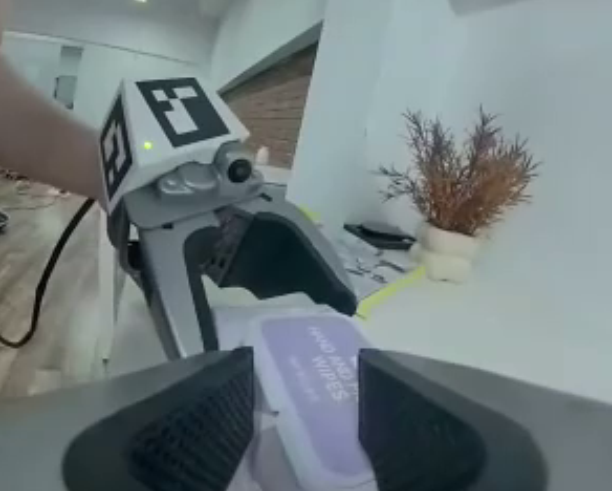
**Question:** depth check: the spot at (302, 55) vs the spot at (374, 120), which is farther
Answer in JSON.
**Answer:** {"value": "spot at (302, 55)"}

**Question:** 100 centimeters — is the spot at (384, 72) closer than that to the camera? Answer in JSON.
**Answer:** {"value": true}

**Question:** Of the two, the spot at (286, 108) and the spot at (177, 168), which one is farther back? Answer in JSON.
**Answer:** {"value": "spot at (286, 108)"}

